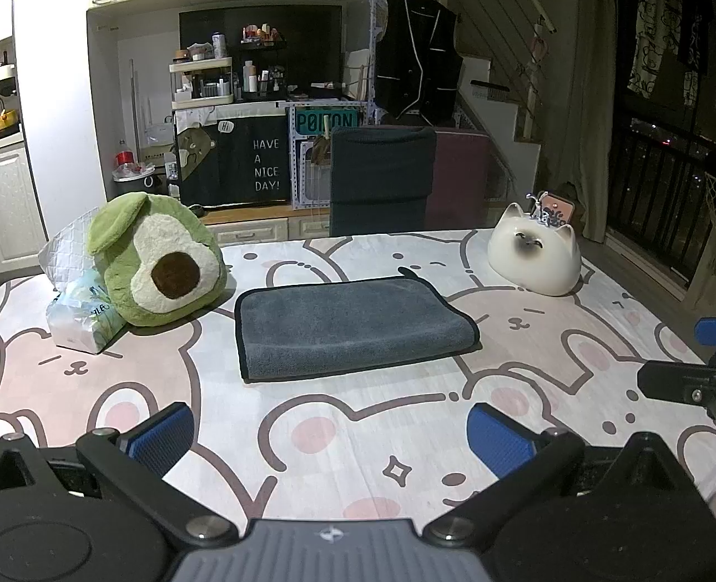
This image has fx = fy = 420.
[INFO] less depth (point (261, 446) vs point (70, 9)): Point (261, 446).
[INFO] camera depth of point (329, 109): 205 cm.
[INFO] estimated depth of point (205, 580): 4 cm.
